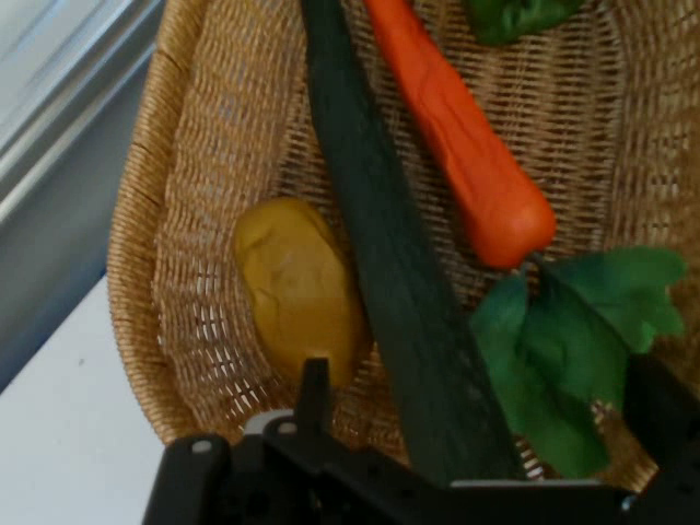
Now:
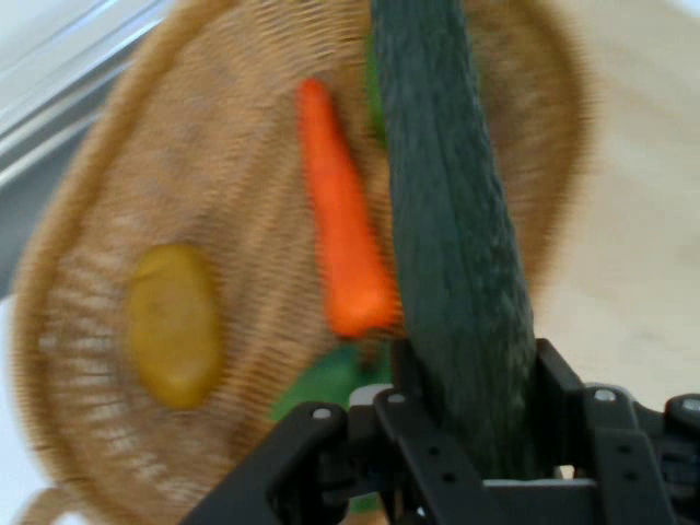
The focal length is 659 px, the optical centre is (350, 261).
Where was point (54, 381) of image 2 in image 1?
[180, 382]
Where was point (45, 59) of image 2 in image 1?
[51, 28]
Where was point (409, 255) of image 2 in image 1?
moved
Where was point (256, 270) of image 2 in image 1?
hidden
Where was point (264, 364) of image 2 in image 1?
hidden
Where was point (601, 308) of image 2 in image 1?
out of view
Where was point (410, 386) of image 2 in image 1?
on the gripper
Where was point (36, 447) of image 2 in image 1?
hidden
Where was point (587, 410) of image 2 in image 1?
on the gripper
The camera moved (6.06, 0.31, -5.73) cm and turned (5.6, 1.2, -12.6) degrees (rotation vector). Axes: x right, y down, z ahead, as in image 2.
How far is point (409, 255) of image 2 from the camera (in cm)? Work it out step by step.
Same point in image 1: it moved, so can't triangulate
Depth by eye: about 16.9 cm
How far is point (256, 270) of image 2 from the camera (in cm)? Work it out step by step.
Same point in image 1: hidden, so can't triangulate
Depth by eye: about 41.3 cm
